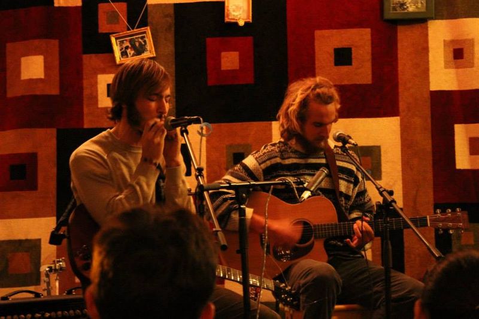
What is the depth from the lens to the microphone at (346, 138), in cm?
595.7
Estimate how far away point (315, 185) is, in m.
5.40
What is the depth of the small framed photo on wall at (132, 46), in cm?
752.7
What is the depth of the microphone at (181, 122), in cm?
484.8
